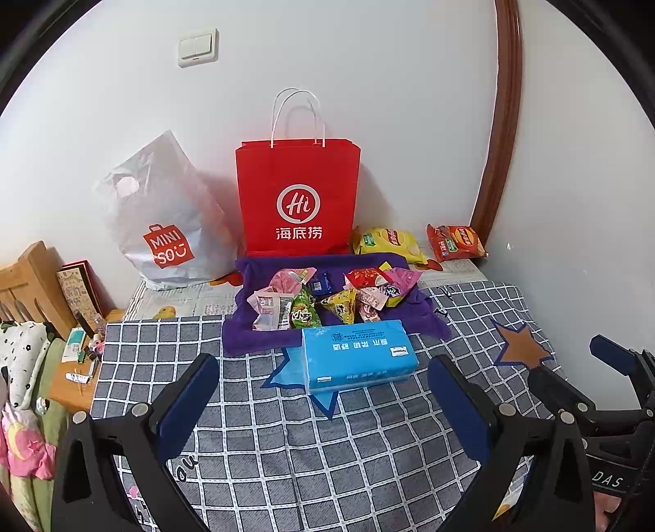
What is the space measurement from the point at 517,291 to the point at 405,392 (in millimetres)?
488

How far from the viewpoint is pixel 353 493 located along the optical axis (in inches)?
8.92

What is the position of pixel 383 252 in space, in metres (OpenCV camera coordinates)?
(0.143, -0.075, 0.577)

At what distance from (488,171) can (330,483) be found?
84.3 cm

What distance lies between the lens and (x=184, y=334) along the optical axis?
39.4 centimetres

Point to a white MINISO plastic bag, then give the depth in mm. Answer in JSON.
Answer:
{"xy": [164, 229], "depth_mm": 398}

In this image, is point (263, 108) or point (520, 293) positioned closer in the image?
point (263, 108)

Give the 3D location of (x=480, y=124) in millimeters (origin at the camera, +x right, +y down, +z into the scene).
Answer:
(450, -457, 506)

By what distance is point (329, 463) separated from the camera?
25.7 cm

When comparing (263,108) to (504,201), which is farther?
(504,201)

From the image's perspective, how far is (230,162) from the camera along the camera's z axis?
48.6cm

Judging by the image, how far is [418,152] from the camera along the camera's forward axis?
0.552 metres

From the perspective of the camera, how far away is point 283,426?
0.972ft

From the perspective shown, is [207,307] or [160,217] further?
[207,307]

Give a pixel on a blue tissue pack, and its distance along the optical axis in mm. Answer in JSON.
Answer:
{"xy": [358, 354], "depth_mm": 331}

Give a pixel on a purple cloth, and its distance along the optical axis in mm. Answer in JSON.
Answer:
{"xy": [262, 340], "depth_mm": 377}

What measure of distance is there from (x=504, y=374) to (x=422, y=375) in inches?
6.85

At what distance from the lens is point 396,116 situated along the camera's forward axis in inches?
19.02

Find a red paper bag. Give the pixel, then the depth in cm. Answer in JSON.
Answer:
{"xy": [297, 197], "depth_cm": 46.5}

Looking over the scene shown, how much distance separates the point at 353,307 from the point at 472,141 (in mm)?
595

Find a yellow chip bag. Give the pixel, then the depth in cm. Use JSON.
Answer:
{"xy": [389, 244], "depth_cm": 60.0}

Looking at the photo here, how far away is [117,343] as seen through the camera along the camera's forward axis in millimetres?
346

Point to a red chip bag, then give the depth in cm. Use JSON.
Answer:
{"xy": [457, 242], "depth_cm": 64.6}
